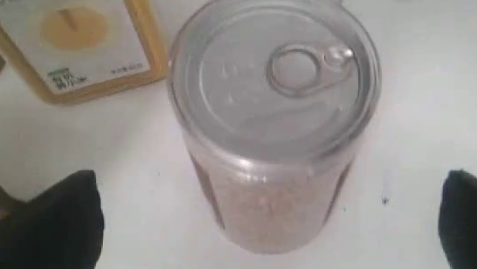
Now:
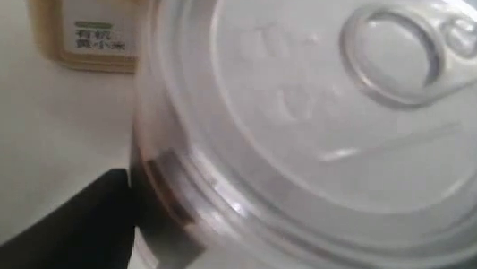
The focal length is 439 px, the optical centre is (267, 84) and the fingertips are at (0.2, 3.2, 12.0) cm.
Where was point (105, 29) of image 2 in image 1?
[66, 71]
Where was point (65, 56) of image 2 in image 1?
[57, 98]
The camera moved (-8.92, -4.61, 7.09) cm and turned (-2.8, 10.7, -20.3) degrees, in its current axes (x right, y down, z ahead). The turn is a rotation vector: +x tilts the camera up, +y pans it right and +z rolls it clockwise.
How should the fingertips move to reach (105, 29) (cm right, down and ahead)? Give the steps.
In image 1: (66, 71)
Lens distortion: small
With the camera's turn undone = (66, 71) rotated by (2.8, -10.7, 20.3) degrees = (-20, -45)
Parallax in x = -20 - 105 = -125 px
Pixels from centre = -20 - 267 = -287 px
Depth = (focal length * move right - pixels from centre * move ahead) / parallax = (439 * (-8.92) - (-287) * 7.09) / (-125) = (-3915.88 - (-2034.83)) / (-125) = -1881.05 / (-125) = 15.0 cm
Right of the camera = (x - centre x) * depth / focal length = (105 - 267) * 15.0 / 439 = -5.5 cm
Down from the camera = (y - centre y) * depth / focal length = (29 - 84) * 15.0 / 439 = -1.9 cm
From the fingertips = (right, down, depth) - fingertips = (-5.5, -1.9, 15.0) - (0.2, 3.2, 12.0) = (-5.7, -5.1, 3.0) cm
Would closing now pinch that exact spot? no
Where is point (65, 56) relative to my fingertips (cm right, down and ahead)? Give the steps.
In image 1: (57, 98)
Lens distortion: small
With the camera's turn undone = (57, 98) rotated by (2.8, -10.7, 20.3) degrees = (-41, -21)
Parallax in x = -41 - 65 = -106 px
Pixels from centre = -41 - 267 = -308 px
Depth = (focal length * move right - pixels from centre * move ahead) / parallax = (439 * (-8.92) - (-308) * 7.09) / (-106) = (-3915.88 - (-2183.72)) / (-106) = -1732.16 / (-106) = 16.3 cm
Right of the camera = (x - centre x) * depth / focal length = (65 - 267) * 16.3 / 439 = -7.5 cm
Down from the camera = (y - centre y) * depth / focal length = (56 - 84) * 16.3 / 439 = -1.0 cm
From the fingertips = (right, down, depth) - fingertips = (-7.5, -1.0, 16.3) - (0.2, 3.2, 12.0) = (-7.7, -4.2, 4.3) cm
Would closing now pinch that exact spot? no
